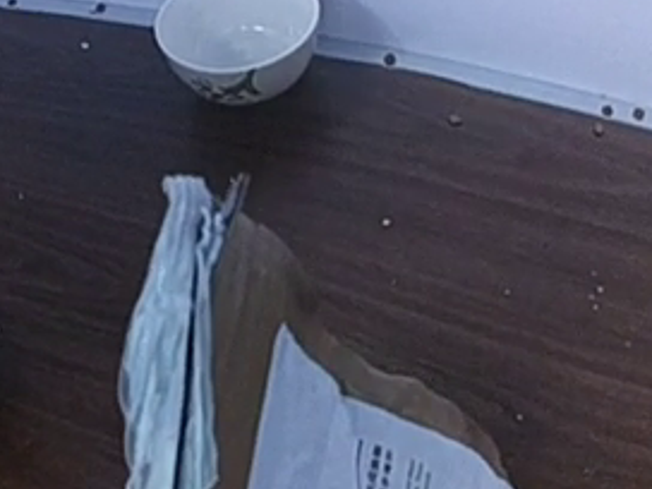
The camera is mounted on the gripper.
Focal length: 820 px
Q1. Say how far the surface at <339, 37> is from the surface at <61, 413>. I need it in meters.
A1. 0.365 m

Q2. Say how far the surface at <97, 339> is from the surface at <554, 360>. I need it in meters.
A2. 0.282 m

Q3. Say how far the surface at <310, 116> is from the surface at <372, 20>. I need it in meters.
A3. 0.100 m

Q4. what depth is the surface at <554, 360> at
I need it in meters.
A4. 0.468 m

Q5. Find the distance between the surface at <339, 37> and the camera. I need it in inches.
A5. 25.4 in

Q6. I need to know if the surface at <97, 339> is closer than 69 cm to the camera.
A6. Yes

